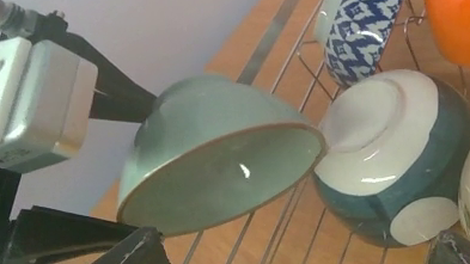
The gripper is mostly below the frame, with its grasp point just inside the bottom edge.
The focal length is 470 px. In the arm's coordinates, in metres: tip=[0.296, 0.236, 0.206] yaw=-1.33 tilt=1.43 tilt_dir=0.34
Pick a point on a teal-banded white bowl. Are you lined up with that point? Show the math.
Teal-banded white bowl: at (396, 151)
Where the gripper would land, going straight down: below the picture
Error right in the picture ≈ -0.012 m
Error up in the picture ≈ 0.132 m
Picture right, in the arm's axes = (cos(yaw), sin(yaw)) = (cos(-1.33), sin(-1.33)) = (0.238, -0.971)
Picture up, in the arm's axes = (-sin(yaw), cos(yaw)) = (0.971, 0.238)
Move = error right × picture right + error up × picture up = -0.012 × (0.238, -0.971) + 0.132 × (0.971, 0.238) = (0.125, 0.043) m
New position = tip + move = (0.296, 0.236) + (0.125, 0.043) = (0.421, 0.279) m
Distance to move = √(0.125² + 0.043²) = 0.132 m
Lined up (within 0.02 m)? 0.132 ≥ 0.02, so no
